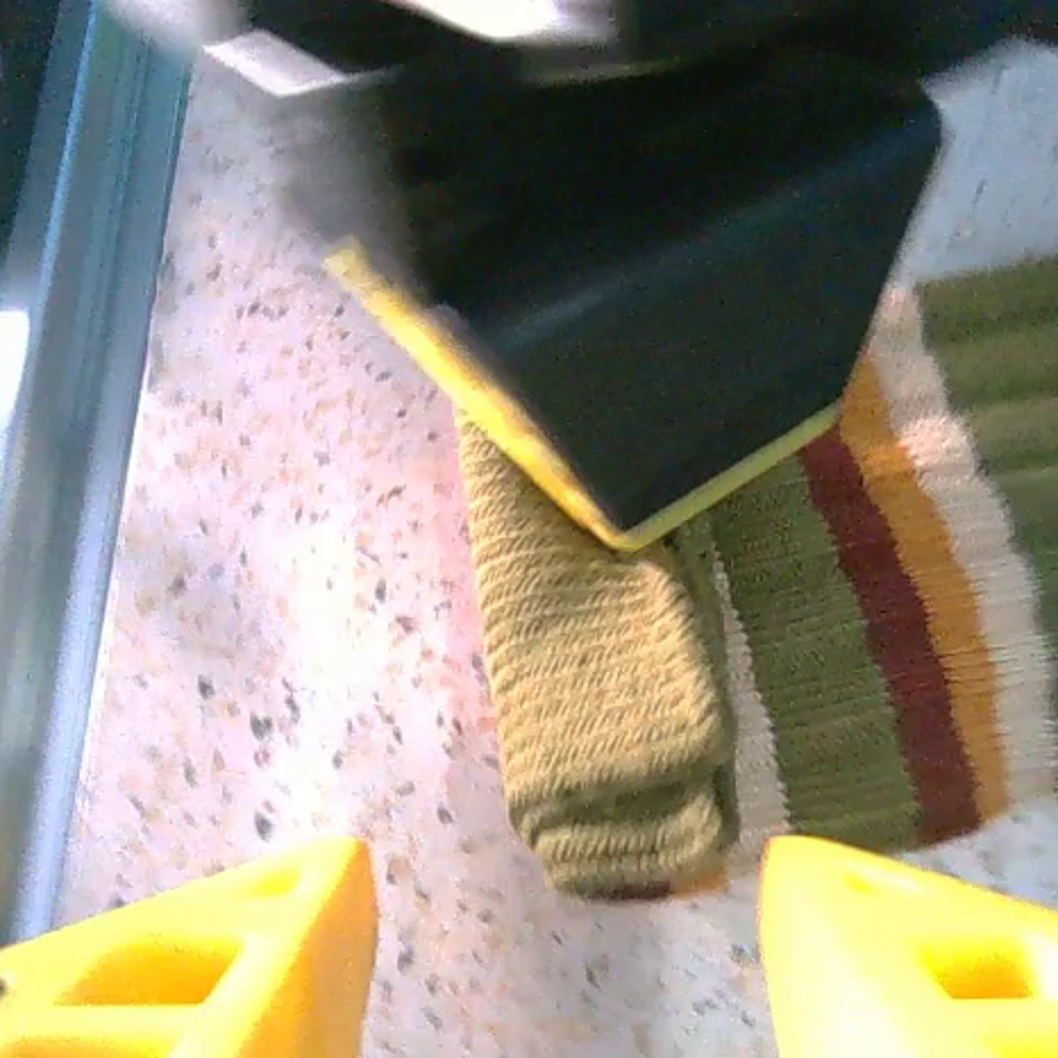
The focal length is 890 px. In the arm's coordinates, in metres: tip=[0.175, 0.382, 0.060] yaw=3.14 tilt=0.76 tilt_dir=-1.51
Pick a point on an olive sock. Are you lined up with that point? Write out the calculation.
Olive sock: at (609, 682)
Going straight down, the gripper lands at: (580, 872)
Offset right in the picture ≈ 0.005 m
Offset up in the picture ≈ 0.025 m
Picture right, in the arm's axes = (cos(yaw), sin(yaw)) = (cos(3.14), sin(3.14)) = (-1.000, 0.002)
Picture up, in the arm's axes = (-sin(yaw), cos(yaw)) = (-0.002, -1.000)
Move = offset right × picture right + offset up × picture up = 0.005 × (-1.000, 0.002) + 0.025 × (-0.002, -1.000) = (-0.005, -0.025) m
Goal = tip + move = (0.175, 0.382) + (-0.005, -0.025) = (0.170, 0.357) m
Length of the move = √((-0.005)² + (-0.025)²) = 0.025 m
Lined up (within 0.02 m)? 0.025 ≥ 0.02, so no
